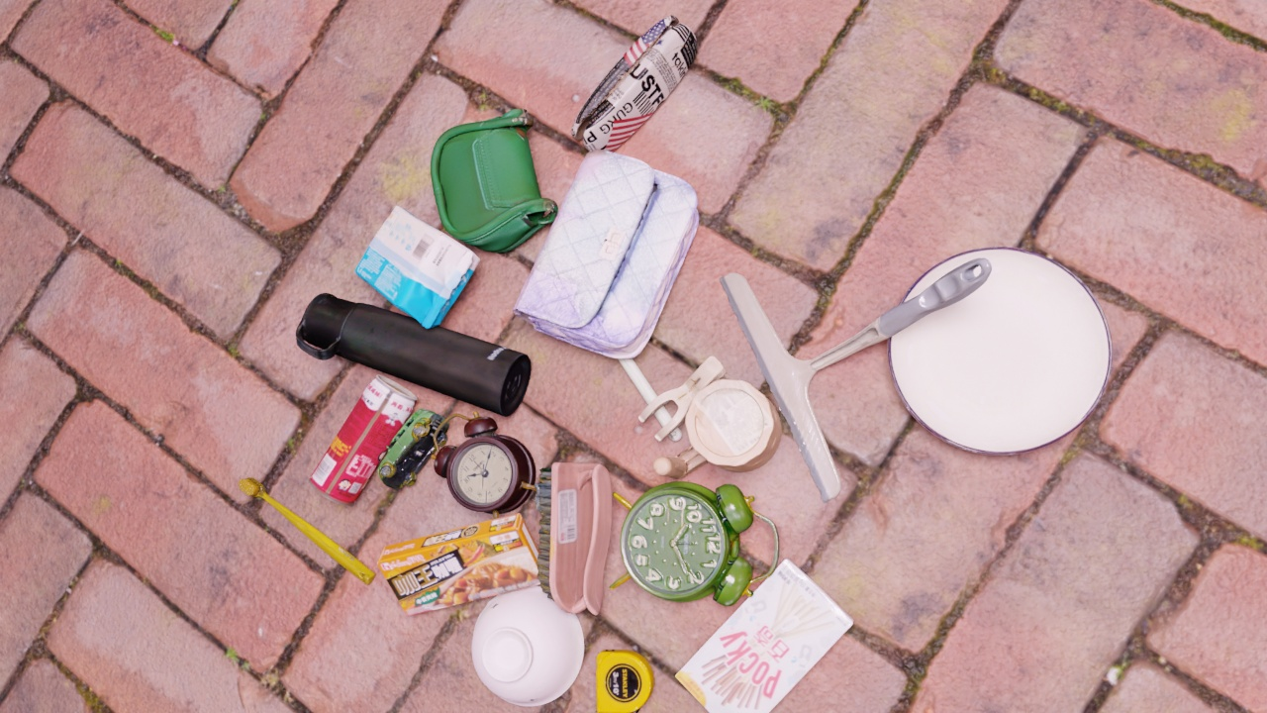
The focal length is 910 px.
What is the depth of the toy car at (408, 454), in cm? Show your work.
Edge pixels: (439, 413), (385, 484)
Physical span across the line of sight ≈ 9.3 cm
Span in the image = √((439 − 385)² + (484 − 413)²) = 89 px
Distance = focal length × physical span ÷ span in the image = 910 × 9.3 ÷ 89 = 95.1 cm
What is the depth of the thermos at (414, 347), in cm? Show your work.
Edge pixels: (300, 320), (527, 389)
Physical span across the line of sight ≈ 24.7 cm
Span in the image = √((527 − 300)² + (389 − 320)²) = 237 px
Distance = focal length × physical span ÷ span in the image = 910 × 24.7 ÷ 237 = 94.8 cm
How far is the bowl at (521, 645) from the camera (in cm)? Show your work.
Edge pixels: (528, 587), (528, 706)
Physical span across the line of sight ≈ 11.6 cm
Span in the image = 706 − 587 = 119 px
Distance = focal length × physical span ÷ span in the image = 910 × 11.6 ÷ 119 = 88.7 cm
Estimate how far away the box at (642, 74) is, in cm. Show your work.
Edge pixels: (688, 28), (586, 149)
Physical span across the line of sight ≈ 16.5 cm
Span in the image = √((688 − 586)² + (149 − 28)²) = 158 px
Distance = focal length × physical span ÷ span in the image = 910 × 16.5 ÷ 158 = 95.0 cm
